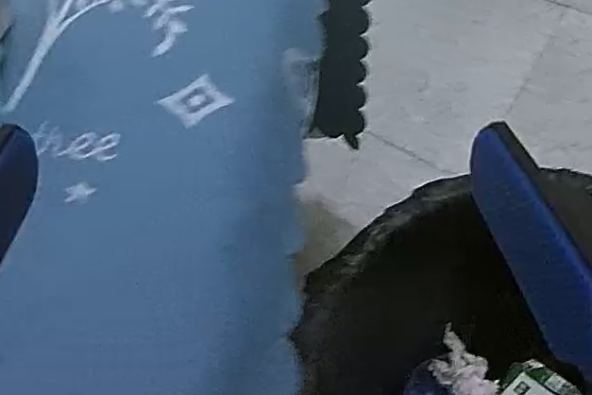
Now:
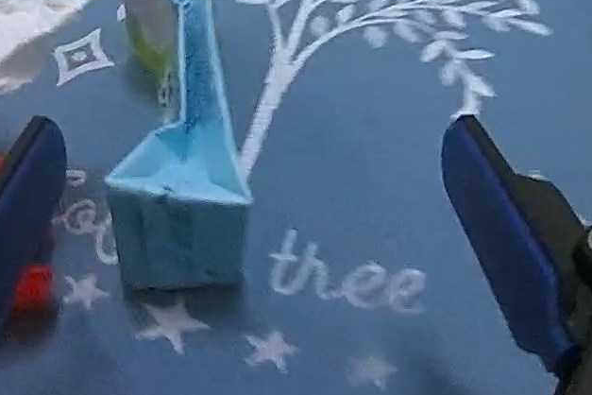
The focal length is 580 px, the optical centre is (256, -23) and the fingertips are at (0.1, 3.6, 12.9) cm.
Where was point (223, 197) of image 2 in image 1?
out of view
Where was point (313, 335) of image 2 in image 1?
[48, 176]
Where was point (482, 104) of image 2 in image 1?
[176, 38]
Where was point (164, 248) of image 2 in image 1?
out of view
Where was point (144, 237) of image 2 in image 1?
out of view
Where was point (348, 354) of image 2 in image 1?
[67, 185]
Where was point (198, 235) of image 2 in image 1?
out of view
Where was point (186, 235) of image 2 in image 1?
out of view
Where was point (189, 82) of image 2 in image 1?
out of view
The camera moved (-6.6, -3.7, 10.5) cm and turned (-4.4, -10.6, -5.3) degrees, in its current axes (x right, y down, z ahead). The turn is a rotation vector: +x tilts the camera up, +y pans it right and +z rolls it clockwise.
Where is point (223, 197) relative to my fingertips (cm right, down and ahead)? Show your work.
Match in image 1: out of view, so can't triangulate
Depth ~ 12.6 cm
Right of the camera ~ -0.8 cm
Down from the camera ~ 5.0 cm
From the fingertips = (right, down, depth) - fingertips = (-0.8, 5.0, 12.6) - (0.1, 3.6, 12.9) = (-0.9, 1.4, -0.3) cm
Would the fingertips close on that exact spot? maybe
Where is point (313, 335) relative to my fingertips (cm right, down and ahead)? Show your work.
Match in image 1: (48, 176)
Lens distortion: too large to triangulate
Depth ~ 13.3 cm
Right of the camera ~ 1.5 cm
Down from the camera ~ 9.6 cm
From the fingertips = (right, down, depth) - fingertips = (1.5, 9.6, 13.3) - (0.1, 3.6, 12.9) = (1.4, 6.0, 0.4) cm
Would the fingertips close on that exact spot? no
